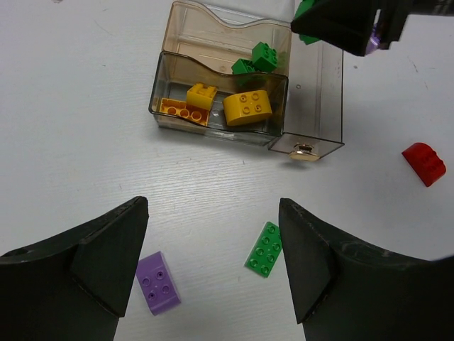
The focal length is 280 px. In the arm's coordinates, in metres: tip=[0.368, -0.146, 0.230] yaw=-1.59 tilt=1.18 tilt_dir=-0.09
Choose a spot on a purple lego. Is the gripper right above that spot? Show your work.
Purple lego: at (159, 291)
Where the gripper would land: (191, 235)
Offset right in the image ≈ -0.034 m
Offset up in the image ≈ -0.064 m
Image right, in the arm's axes = (cos(yaw), sin(yaw)) = (cos(-1.59), sin(-1.59)) = (-0.019, -1.000)
Image up, in the arm's axes = (-sin(yaw), cos(yaw)) = (1.000, -0.019)
Move = offset right * image right + offset up * image up = -0.034 * (-0.019, -1.000) + (-0.064) * (1.000, -0.019) = (-0.063, 0.035) m
New position = tip + move = (0.368, -0.146) + (-0.063, 0.035) = (0.305, -0.111) m
Distance to move = sqrt((-0.063)^2 + 0.035^2) = 0.072 m
Lined up (within 0.02 m)? 0.072 >= 0.02, so no
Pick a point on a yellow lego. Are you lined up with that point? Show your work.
Yellow lego: at (246, 108)
Where the gripper would land: (191, 235)
Offset right in the image ≈ 0.062 m
Offset up in the image ≈ 0.155 m
Image right, in the arm's axes = (cos(yaw), sin(yaw)) = (cos(-1.59), sin(-1.59)) = (-0.019, -1.000)
Image up, in the arm's axes = (-sin(yaw), cos(yaw)) = (1.000, -0.019)
Move = offset right * image right + offset up * image up = 0.062 * (-0.019, -1.000) + 0.155 * (1.000, -0.019) = (0.154, -0.065) m
New position = tip + move = (0.368, -0.146) + (0.154, -0.065) = (0.522, -0.211) m
Distance to move = sqrt(0.154^2 + (-0.065)^2) = 0.167 m
Lined up (within 0.02 m)? 0.167 >= 0.02, so no
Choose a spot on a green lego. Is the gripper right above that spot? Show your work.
Green lego: at (267, 249)
Where the gripper would land: (191, 235)
Offset right in the image ≈ 0.096 m
Offset up in the image ≈ -0.017 m
Image right, in the arm's axes = (cos(yaw), sin(yaw)) = (cos(-1.59), sin(-1.59)) = (-0.019, -1.000)
Image up, in the arm's axes = (-sin(yaw), cos(yaw)) = (1.000, -0.019)
Move = offset right * image right + offset up * image up = 0.096 * (-0.019, -1.000) + (-0.017) * (1.000, -0.019) = (-0.019, -0.096) m
New position = tip + move = (0.368, -0.146) + (-0.019, -0.096) = (0.349, -0.242) m
Distance to move = sqrt((-0.019)^2 + (-0.096)^2) = 0.098 m
Lined up (within 0.02 m)? 0.098 >= 0.02, so no
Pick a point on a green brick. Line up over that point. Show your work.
Green brick: at (242, 67)
Where the gripper would land: (191, 235)
Offset right in the image ≈ 0.059 m
Offset up in the image ≈ 0.221 m
Image right, in the arm's axes = (cos(yaw), sin(yaw)) = (cos(-1.59), sin(-1.59)) = (-0.019, -1.000)
Image up, in the arm's axes = (-sin(yaw), cos(yaw)) = (1.000, -0.019)
Move = offset right * image right + offset up * image up = 0.059 * (-0.019, -1.000) + 0.221 * (1.000, -0.019) = (0.220, -0.063) m
New position = tip + move = (0.368, -0.146) + (0.220, -0.063) = (0.588, -0.209) m
Distance to move = sqrt(0.220^2 + (-0.063)^2) = 0.229 m
Lined up before moving (within 0.02 m)? 0.229 >= 0.02, so no
